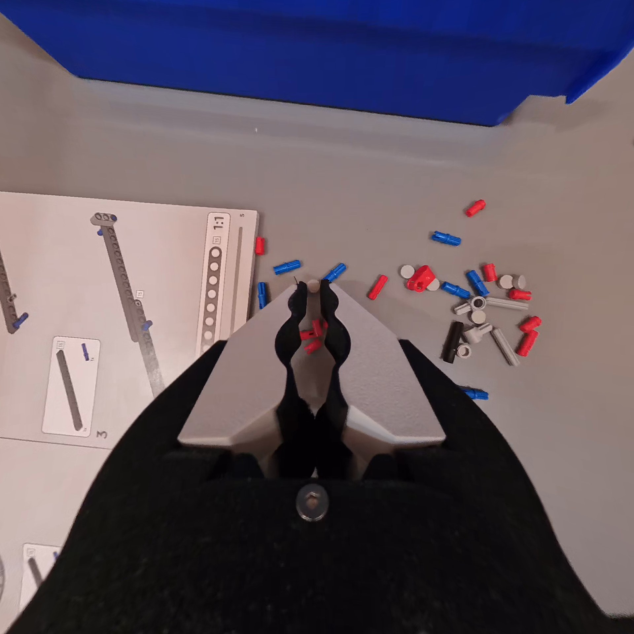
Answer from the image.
The surface at (283, 201) is at a depth of 161 mm.
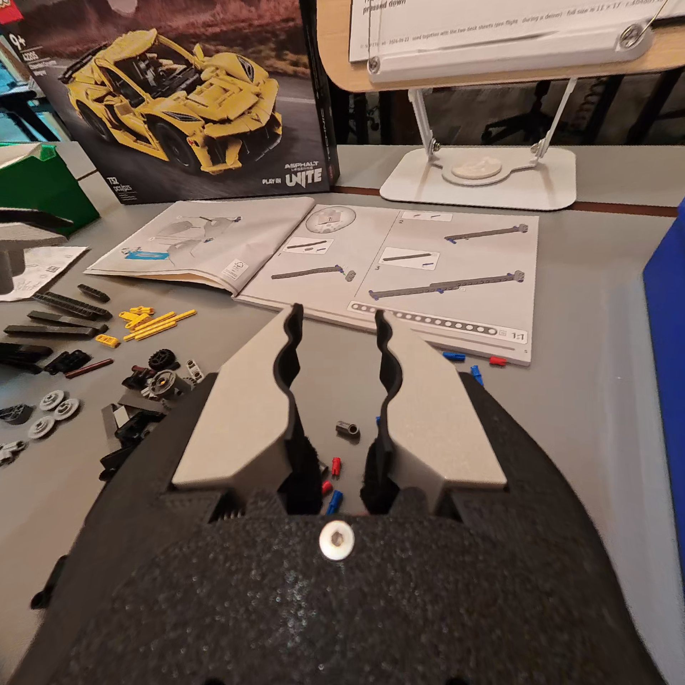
The small grey connector at (348, 429) is at a depth of 188 mm.
